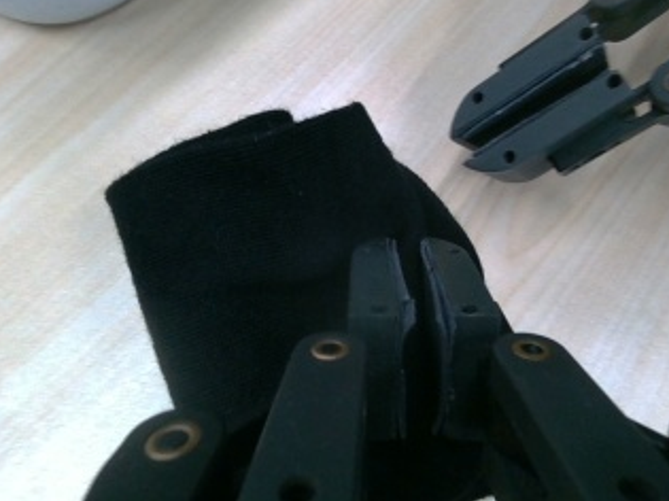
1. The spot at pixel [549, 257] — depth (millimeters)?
135 millimeters
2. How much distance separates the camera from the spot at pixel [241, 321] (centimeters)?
9.7 centimeters
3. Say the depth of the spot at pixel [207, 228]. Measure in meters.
0.096 meters
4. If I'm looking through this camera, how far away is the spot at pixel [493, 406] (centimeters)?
7.1 centimeters
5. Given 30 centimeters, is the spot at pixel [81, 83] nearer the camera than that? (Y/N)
Y
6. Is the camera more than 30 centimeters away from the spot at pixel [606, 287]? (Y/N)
N
